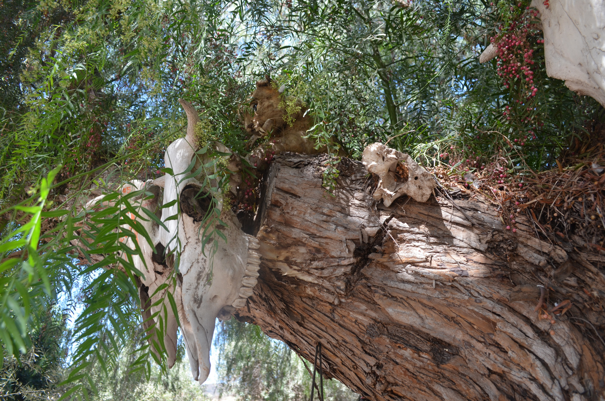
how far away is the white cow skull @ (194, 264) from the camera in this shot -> Approx. 84.1 cm.
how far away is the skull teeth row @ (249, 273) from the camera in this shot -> Approx. 86.5 cm.
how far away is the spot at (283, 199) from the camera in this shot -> Approx. 92.1 cm.
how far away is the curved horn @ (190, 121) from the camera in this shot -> Approx. 85.9 cm.
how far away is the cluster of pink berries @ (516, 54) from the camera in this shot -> Approx. 83.4 cm.
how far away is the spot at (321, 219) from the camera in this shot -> Approx. 91.2 cm.
